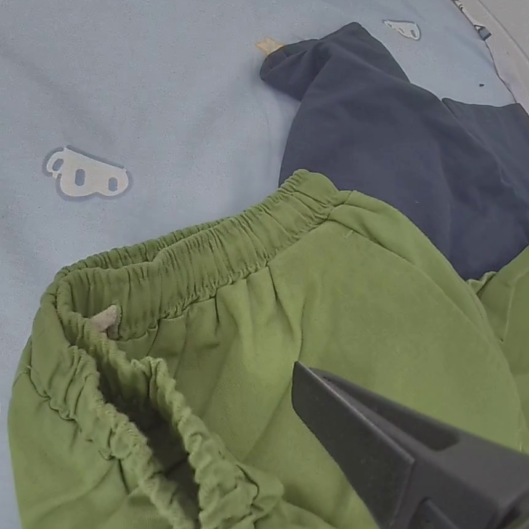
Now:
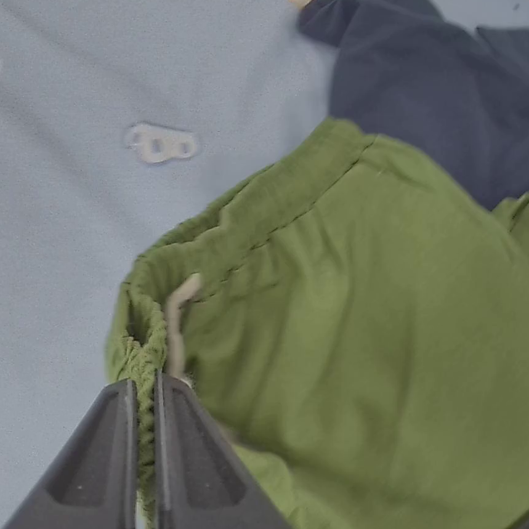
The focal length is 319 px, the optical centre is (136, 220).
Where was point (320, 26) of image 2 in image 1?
[284, 74]
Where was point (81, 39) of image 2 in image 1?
[26, 50]
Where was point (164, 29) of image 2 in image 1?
[116, 53]
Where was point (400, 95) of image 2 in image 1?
[363, 156]
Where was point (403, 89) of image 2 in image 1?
[367, 151]
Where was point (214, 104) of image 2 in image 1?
[154, 140]
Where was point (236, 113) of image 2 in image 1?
[177, 152]
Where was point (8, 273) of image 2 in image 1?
out of view
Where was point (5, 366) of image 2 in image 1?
out of view
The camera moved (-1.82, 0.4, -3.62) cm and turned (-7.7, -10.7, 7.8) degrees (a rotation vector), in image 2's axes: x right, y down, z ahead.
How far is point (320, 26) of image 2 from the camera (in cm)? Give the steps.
Same point in image 1: (284, 74)
Lens distortion: too large to triangulate
Depth by eye: about 20.9 cm
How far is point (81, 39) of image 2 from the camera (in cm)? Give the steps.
Same point in image 1: (26, 50)
Lens distortion: too large to triangulate
Depth by eye: about 28.0 cm
